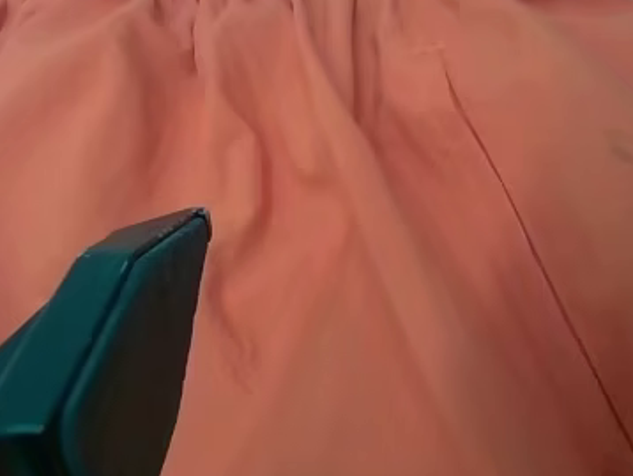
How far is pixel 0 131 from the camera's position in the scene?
206 millimetres

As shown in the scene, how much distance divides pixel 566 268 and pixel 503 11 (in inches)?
2.97

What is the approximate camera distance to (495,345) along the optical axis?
160 mm

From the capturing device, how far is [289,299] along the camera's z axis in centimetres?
18.1

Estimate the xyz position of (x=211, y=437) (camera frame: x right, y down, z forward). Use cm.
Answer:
(-2.5, 4.9, 17.4)

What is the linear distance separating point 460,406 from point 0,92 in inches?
6.24

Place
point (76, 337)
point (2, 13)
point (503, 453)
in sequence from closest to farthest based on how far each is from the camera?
point (76, 337), point (503, 453), point (2, 13)

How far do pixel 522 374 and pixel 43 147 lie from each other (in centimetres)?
14.6

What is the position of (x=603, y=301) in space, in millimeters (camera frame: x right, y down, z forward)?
(66, 15, 155)

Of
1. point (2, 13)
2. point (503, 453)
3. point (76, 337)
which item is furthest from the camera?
point (2, 13)

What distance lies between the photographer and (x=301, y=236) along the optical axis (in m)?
0.186

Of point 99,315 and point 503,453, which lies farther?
point 503,453

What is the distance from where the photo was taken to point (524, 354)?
158 millimetres

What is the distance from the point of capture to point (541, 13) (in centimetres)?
19.0

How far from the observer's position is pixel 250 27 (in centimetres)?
21.5

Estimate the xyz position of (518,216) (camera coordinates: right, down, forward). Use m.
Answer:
(0.050, -0.005, 0.168)

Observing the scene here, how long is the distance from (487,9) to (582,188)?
0.060m

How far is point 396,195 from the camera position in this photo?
180 millimetres

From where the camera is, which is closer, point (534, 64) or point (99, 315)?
point (99, 315)

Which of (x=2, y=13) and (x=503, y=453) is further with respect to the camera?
(x=2, y=13)

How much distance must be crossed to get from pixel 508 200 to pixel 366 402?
60mm

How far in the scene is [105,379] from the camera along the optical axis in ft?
0.229

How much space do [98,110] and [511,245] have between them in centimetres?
12.5
